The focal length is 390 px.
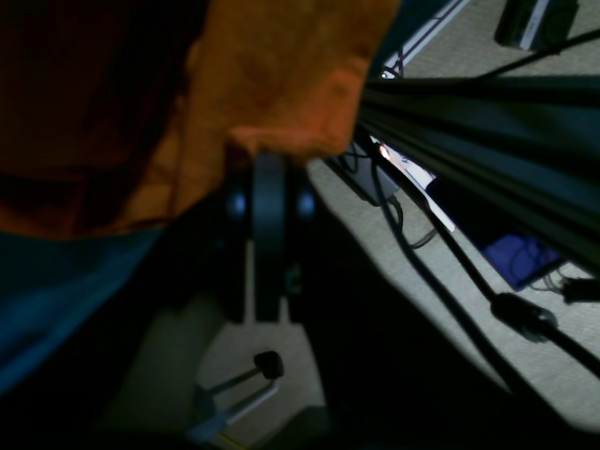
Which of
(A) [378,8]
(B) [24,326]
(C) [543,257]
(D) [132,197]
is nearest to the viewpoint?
(A) [378,8]

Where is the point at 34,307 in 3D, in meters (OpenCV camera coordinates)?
(-0.123, 0.038, 0.170)

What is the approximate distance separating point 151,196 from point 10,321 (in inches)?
4.16

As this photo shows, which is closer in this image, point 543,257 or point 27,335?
point 27,335

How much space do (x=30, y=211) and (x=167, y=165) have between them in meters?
0.06

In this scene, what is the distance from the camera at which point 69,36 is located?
0.12 m

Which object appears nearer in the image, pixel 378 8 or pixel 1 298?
pixel 378 8

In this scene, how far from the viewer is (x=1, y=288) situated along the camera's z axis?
0.545 ft

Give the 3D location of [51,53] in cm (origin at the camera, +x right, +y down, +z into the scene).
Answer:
(-7.9, -5.4, 11.5)

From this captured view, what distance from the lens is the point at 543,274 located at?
24.0cm

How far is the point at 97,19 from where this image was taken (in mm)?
115

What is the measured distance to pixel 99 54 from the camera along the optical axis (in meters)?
0.12

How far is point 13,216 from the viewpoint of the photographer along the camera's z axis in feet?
0.45

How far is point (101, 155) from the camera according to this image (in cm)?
13.3

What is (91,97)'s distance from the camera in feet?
0.41

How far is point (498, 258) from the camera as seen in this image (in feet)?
0.79

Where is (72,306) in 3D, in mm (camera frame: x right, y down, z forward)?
(-104, 37, 170)

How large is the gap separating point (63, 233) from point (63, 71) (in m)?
0.06

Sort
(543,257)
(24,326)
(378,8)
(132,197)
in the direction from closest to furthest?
(378,8) < (132,197) < (24,326) < (543,257)

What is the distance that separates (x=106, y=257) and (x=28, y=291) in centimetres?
4.5

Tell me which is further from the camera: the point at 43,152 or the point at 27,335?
the point at 27,335

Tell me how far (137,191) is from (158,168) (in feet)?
0.04
